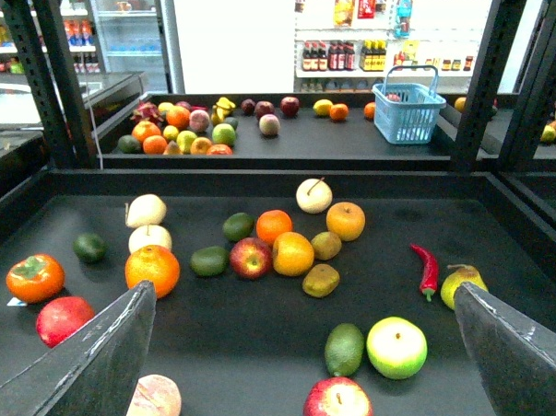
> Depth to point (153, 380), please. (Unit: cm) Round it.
roughly 47 centimeters
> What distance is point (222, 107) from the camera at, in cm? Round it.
roughly 160 centimeters
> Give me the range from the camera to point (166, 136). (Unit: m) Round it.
roughly 1.36 meters
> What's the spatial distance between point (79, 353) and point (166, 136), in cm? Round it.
roughly 137 centimeters
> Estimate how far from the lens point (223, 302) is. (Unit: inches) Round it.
roughly 26 inches
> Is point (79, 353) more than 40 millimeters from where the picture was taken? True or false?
true
